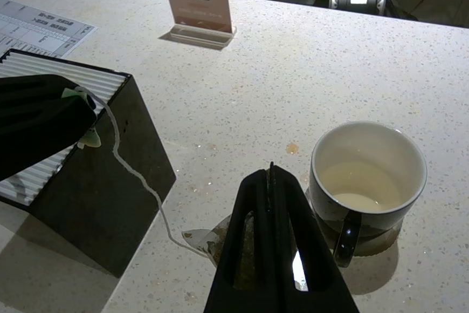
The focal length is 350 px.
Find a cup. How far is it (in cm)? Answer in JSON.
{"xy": [369, 172], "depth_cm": 32.9}
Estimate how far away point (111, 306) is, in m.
0.333
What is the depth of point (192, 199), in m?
0.389
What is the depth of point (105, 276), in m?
0.352
